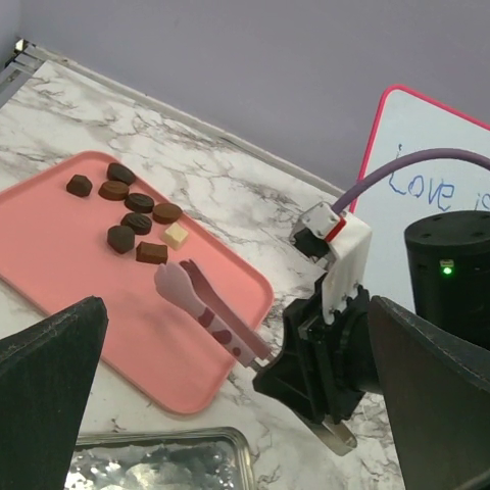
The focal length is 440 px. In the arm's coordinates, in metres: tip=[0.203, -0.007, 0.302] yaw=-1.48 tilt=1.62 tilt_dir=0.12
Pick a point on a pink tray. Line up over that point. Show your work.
Pink tray: at (32, 232)
Spot straight below the gripper: below the image
Gap right in the image: about -0.110 m
Gap up in the image: about 0.244 m
Image right, in the arm's axes = (cos(yaw), sin(yaw)) = (cos(-1.48), sin(-1.48)) = (0.091, -0.996)
Image up, in the arm's axes = (-sin(yaw), cos(yaw)) = (0.996, 0.091)
Move = gap right * image right + gap up * image up = -0.110 * (0.091, -0.996) + 0.244 * (0.996, 0.091) = (0.233, 0.132) m
Target = tip + move = (0.203, -0.007) + (0.233, 0.132) = (0.436, 0.125) m
Length of the move = sqrt(0.233^2 + 0.132^2) = 0.268 m
Lined up before the move (within 0.02 m)? 0.268 >= 0.02, so no
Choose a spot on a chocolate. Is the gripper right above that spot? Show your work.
Chocolate: at (134, 219)
Spot straight below the gripper: below the image
Gap right in the image: about -0.013 m
Gap up in the image: about 0.295 m
Image right, in the arm's axes = (cos(yaw), sin(yaw)) = (cos(-1.48), sin(-1.48)) = (0.091, -0.996)
Image up, in the arm's axes = (-sin(yaw), cos(yaw)) = (0.996, 0.091)
Move = gap right * image right + gap up * image up = -0.013 * (0.091, -0.996) + 0.295 * (0.996, 0.091) = (0.293, 0.040) m
Target = tip + move = (0.203, -0.007) + (0.293, 0.040) = (0.496, 0.033) m
Length of the move = sqrt(0.293^2 + 0.040^2) = 0.296 m
Lined up (within 0.02 m)? 0.296 >= 0.02, so no
